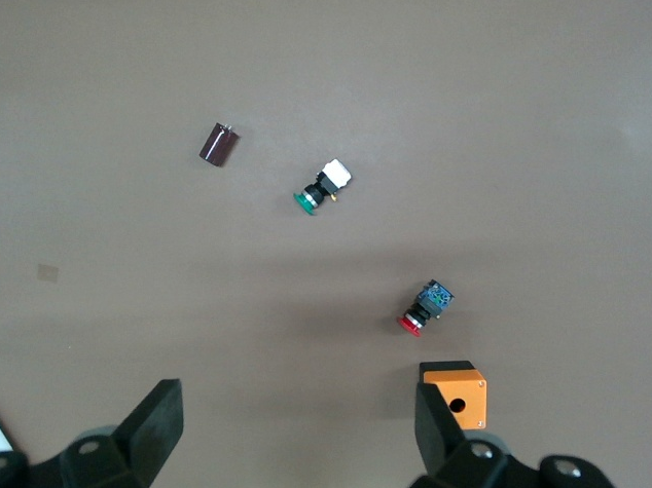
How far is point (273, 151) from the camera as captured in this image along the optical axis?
548 mm

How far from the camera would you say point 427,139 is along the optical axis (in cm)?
54.1

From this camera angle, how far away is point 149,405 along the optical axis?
12.9cm

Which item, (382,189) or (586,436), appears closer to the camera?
(382,189)

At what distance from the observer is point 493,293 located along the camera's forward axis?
0.569m

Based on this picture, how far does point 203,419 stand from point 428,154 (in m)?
0.516

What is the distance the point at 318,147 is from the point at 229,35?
0.188 metres

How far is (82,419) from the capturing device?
2.009ft

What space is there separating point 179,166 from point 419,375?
459mm

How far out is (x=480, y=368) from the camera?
23.03 inches

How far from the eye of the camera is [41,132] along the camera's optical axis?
1.811 ft

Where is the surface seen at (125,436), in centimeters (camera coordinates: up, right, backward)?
(-5.6, -5.8, -11.4)

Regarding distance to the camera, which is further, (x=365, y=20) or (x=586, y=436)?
(x=586, y=436)

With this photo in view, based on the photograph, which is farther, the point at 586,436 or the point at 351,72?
the point at 586,436

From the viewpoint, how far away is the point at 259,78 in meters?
0.535

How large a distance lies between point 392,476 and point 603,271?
1.440 ft

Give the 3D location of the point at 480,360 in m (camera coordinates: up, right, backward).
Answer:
(-0.172, 0.229, -0.583)

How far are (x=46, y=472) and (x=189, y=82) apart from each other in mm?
527

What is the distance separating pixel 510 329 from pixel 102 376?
0.615m

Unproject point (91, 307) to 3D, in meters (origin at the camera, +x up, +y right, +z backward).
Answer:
(-0.094, -0.348, -0.587)

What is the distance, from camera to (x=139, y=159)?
554 mm
